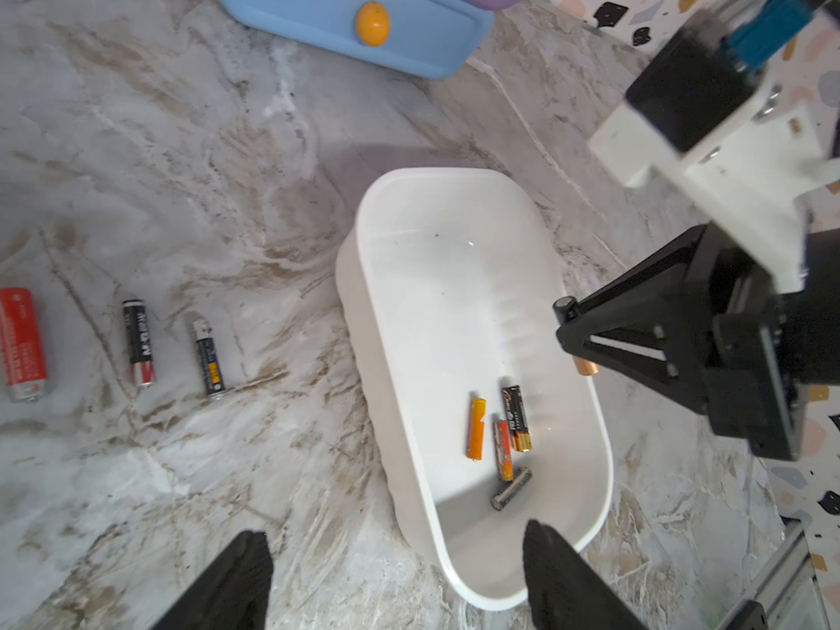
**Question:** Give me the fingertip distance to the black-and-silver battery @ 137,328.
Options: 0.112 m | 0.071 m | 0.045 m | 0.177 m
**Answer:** 0.177 m

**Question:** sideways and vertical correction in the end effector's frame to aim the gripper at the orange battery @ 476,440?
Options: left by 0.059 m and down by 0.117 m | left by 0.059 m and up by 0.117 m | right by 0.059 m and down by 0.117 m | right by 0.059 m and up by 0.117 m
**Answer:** right by 0.059 m and down by 0.117 m

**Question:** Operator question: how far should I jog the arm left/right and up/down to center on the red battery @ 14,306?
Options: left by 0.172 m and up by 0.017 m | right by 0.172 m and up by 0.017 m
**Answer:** left by 0.172 m and up by 0.017 m

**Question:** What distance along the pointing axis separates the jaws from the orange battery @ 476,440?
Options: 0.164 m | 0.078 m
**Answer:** 0.164 m

